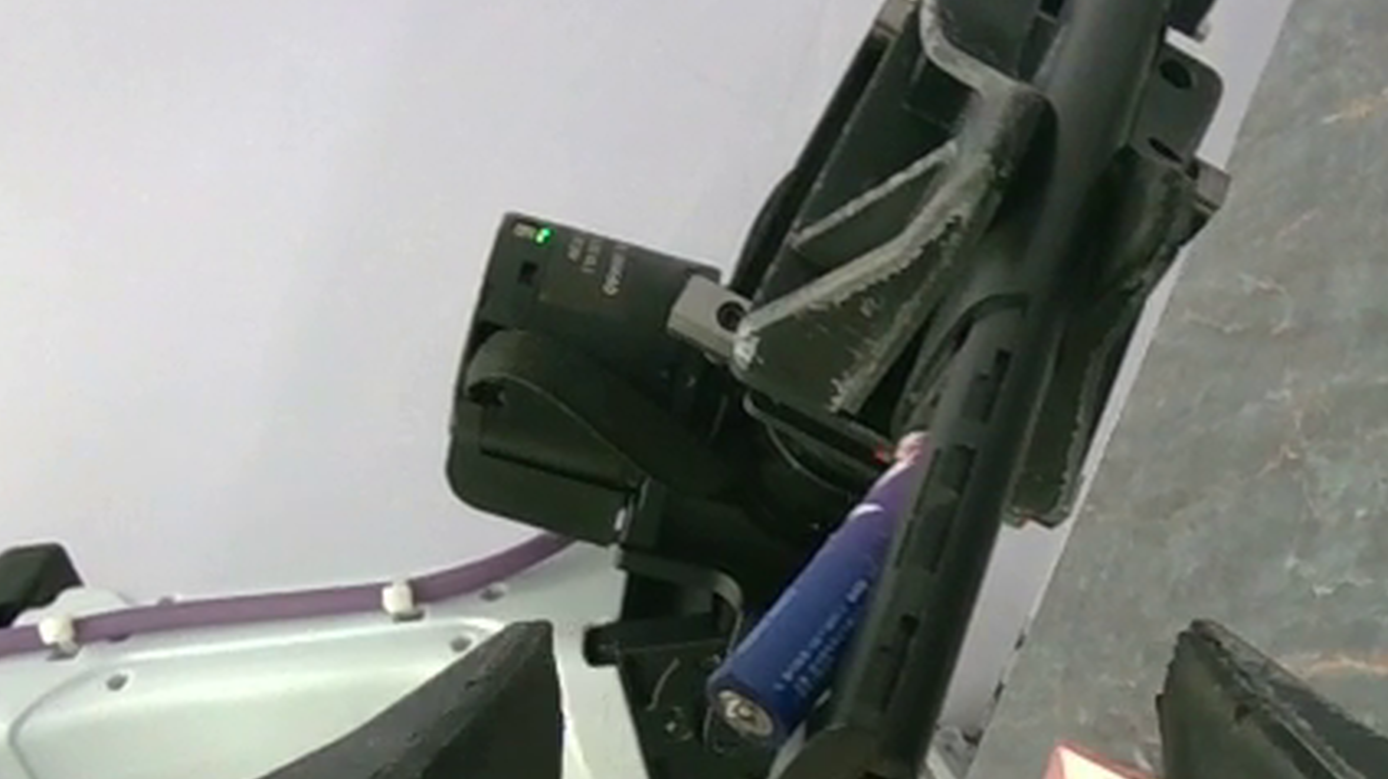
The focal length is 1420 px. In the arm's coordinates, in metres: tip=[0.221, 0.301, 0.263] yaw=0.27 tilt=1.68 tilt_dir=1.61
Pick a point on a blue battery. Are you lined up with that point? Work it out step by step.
Blue battery: at (774, 679)
Spot straight below the gripper: (861, 648)
Gap right in the image ≈ -0.004 m
Gap up in the image ≈ -0.005 m
Image right, in the arm's axes = (cos(yaw), sin(yaw)) = (cos(0.27), sin(0.27)) = (0.964, 0.267)
Image up, in the arm's axes = (-sin(yaw), cos(yaw)) = (-0.267, 0.964)
Move = gap right · image right + gap up · image up = -0.004 · (0.964, 0.267) + (-0.005) · (-0.267, 0.964) = (-0.003, -0.006) m
Goal = tip + move = (0.221, 0.301) + (-0.003, -0.006) = (0.218, 0.295) m
Distance to move = √((-0.003)² + (-0.006)²) = 0.007 m
Lined up (within 0.02 m)? 0.007 < 0.02, so yes
